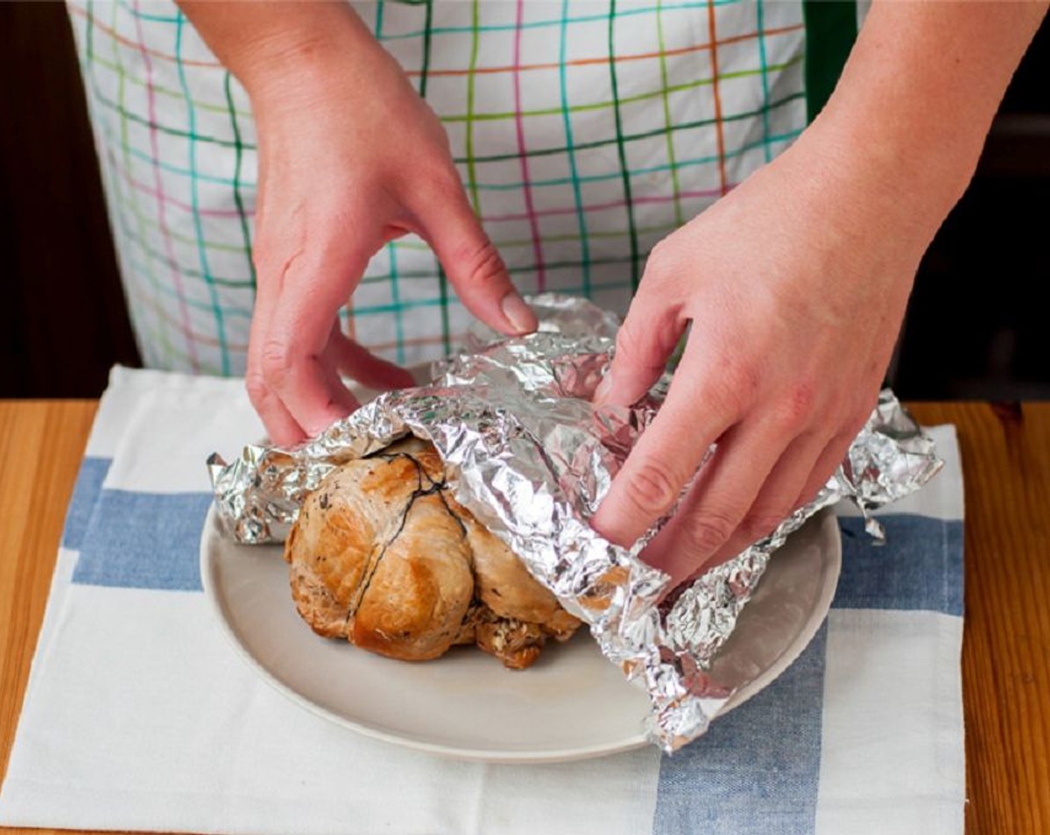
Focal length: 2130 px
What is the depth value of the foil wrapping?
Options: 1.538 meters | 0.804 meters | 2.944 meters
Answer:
0.804 meters
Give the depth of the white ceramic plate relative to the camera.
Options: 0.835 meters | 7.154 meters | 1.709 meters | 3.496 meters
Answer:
0.835 meters
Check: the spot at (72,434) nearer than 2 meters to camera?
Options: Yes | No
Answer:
Yes
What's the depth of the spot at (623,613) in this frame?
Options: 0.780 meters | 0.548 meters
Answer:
0.780 meters
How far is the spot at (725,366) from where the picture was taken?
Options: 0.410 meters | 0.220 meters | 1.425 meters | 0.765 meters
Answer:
0.765 meters
